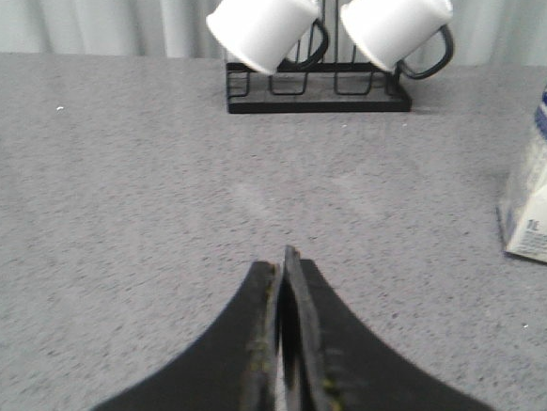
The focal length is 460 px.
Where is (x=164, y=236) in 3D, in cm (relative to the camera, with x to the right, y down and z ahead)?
(-8.8, 2.5, 37.2)

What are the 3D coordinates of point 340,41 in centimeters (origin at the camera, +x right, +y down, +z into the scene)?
(9.9, -24.0, 66.8)

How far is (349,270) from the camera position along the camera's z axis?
34.6 cm

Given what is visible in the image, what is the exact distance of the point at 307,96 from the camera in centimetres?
58.1

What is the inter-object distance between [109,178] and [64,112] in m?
0.157

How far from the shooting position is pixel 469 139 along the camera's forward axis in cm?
50.5

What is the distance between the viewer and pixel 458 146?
1.620 ft

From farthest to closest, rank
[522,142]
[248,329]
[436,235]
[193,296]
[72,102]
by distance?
[72,102], [522,142], [436,235], [193,296], [248,329]

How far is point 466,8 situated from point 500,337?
541mm

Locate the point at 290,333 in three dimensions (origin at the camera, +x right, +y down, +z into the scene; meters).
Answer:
(0.004, 0.027, 0.100)

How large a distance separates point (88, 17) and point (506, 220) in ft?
1.955

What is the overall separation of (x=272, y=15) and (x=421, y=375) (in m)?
0.436

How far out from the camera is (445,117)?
21.56 inches

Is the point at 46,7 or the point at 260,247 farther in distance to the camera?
the point at 46,7

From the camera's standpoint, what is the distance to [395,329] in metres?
0.305

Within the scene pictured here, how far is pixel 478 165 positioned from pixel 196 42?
0.437 metres

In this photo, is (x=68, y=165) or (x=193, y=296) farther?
(x=68, y=165)

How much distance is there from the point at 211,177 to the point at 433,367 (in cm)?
25.2

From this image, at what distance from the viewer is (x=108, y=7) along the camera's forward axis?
0.642 metres

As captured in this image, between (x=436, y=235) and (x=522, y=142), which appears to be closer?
(x=436, y=235)

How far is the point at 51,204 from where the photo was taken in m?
0.402

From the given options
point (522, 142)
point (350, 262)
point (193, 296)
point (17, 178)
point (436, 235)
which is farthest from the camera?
point (522, 142)

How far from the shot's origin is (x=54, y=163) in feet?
1.483
